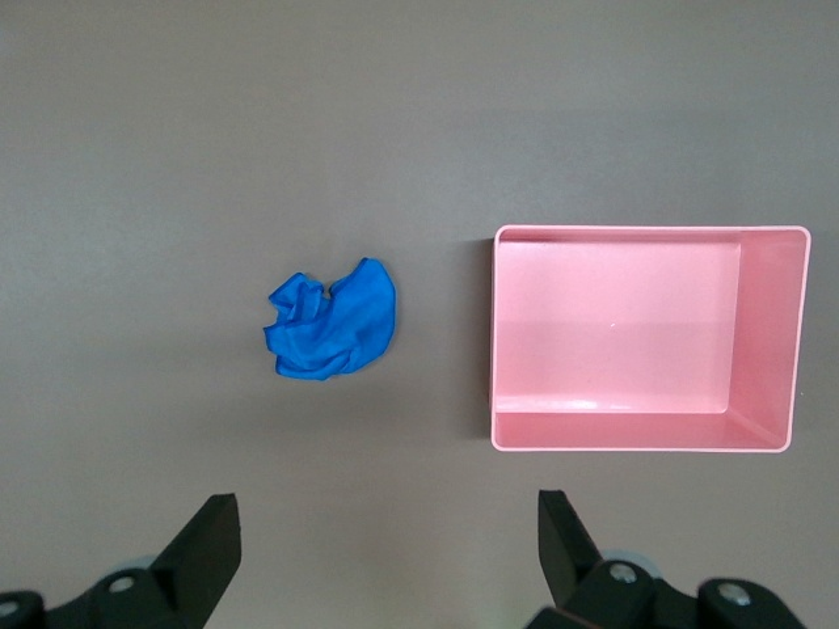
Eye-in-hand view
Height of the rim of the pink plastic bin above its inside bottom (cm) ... 9 centimeters
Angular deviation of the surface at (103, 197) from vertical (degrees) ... 90°
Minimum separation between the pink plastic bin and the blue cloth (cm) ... 12 centimeters
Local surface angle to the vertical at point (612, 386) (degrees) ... 89°
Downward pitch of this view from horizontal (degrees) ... 82°
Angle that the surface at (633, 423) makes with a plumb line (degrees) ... 6°
